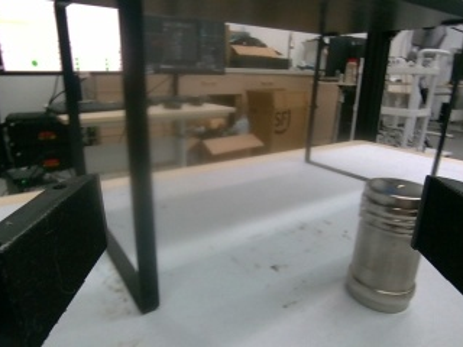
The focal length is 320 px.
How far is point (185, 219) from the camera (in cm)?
32.4
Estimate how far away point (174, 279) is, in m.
0.229
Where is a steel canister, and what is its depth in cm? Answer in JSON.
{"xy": [384, 266], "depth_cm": 19.3}
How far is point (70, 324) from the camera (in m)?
0.186
